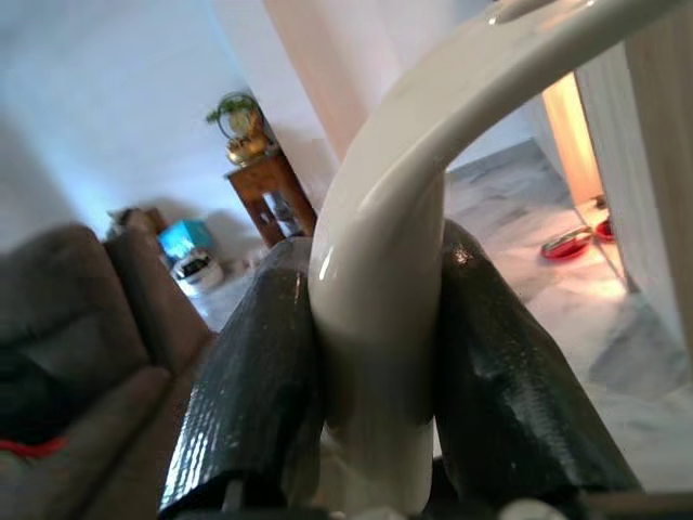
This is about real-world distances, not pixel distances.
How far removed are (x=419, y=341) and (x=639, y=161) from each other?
95.8 centimetres

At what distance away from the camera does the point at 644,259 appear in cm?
100.0

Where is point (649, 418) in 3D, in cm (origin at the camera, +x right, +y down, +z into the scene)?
(65.0, 35.3, 94.1)

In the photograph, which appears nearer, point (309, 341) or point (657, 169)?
point (309, 341)

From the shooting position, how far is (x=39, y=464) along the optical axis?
83.0 cm

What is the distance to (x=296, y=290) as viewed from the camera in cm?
7.0

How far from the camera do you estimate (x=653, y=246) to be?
2.977 feet

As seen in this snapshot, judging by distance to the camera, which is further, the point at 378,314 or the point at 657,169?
the point at 657,169

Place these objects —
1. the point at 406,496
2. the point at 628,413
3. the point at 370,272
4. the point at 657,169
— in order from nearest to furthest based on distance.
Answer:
the point at 370,272 < the point at 406,496 < the point at 657,169 < the point at 628,413

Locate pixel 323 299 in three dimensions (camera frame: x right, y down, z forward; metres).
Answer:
(-0.004, 0.007, 0.067)

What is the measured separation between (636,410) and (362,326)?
116.0 cm

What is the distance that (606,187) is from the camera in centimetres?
113.0

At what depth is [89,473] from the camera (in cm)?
82.1

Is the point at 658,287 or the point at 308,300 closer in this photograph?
the point at 308,300

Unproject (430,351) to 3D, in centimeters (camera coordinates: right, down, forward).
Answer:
(1.4, 1.6, 7.3)

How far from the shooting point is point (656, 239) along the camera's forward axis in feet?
2.886

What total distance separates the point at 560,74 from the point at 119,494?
104.0 cm

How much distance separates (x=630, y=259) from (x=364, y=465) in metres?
1.304

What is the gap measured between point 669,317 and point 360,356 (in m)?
1.139

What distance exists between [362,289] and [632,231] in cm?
117.5

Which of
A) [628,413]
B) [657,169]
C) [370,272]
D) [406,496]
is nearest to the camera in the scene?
[370,272]

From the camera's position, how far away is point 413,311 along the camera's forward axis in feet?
0.216

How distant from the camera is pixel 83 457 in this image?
2.733ft
